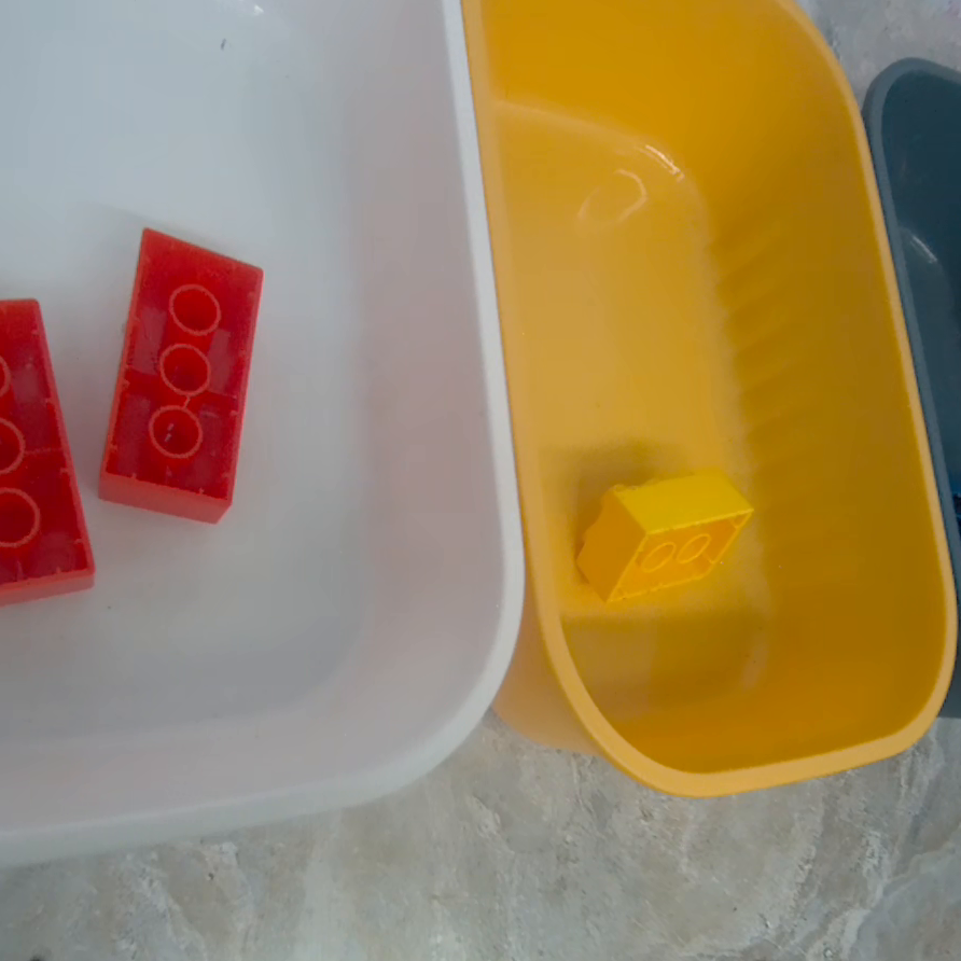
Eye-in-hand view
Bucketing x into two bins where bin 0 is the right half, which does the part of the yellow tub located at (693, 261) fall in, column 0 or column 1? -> Column 0
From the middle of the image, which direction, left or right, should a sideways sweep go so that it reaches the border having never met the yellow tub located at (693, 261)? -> Left
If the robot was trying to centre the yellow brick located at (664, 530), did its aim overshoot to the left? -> Yes
